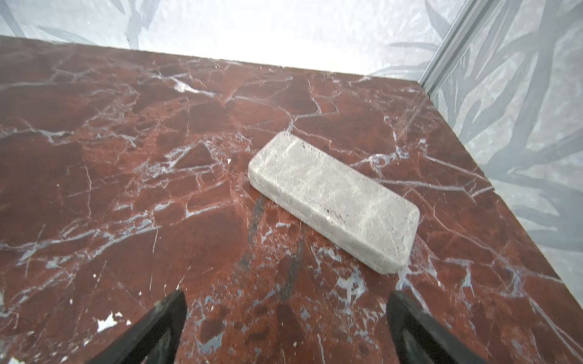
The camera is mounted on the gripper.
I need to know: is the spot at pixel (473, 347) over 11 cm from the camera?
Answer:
Yes
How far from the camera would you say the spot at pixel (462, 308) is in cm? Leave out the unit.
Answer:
17.9
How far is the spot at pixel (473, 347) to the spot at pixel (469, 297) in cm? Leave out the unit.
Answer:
3.8
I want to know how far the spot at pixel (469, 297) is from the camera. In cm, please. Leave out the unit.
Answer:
18.5
